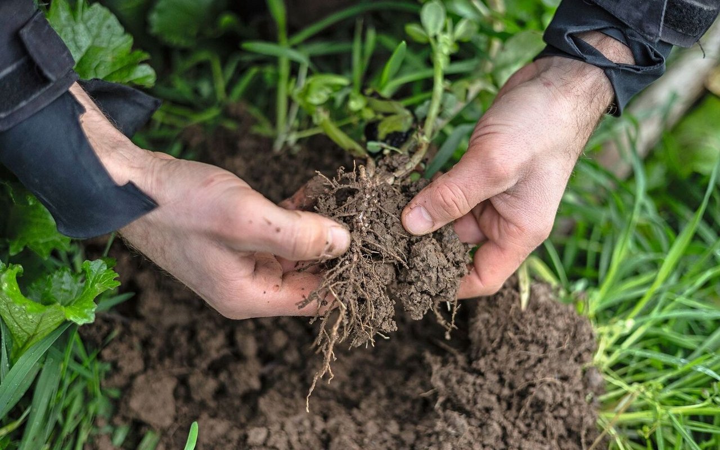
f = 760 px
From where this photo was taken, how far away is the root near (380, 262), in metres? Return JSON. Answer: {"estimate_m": 0.398}
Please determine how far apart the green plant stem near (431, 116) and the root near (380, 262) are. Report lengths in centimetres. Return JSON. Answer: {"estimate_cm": 11.1}
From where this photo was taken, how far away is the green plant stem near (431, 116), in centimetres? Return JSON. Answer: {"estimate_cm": 46.1}
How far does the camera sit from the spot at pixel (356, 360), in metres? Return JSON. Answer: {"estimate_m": 0.475}
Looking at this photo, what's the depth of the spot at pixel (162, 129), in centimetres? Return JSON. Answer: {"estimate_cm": 57.2}
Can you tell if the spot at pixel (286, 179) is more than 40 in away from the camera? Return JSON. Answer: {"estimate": false}
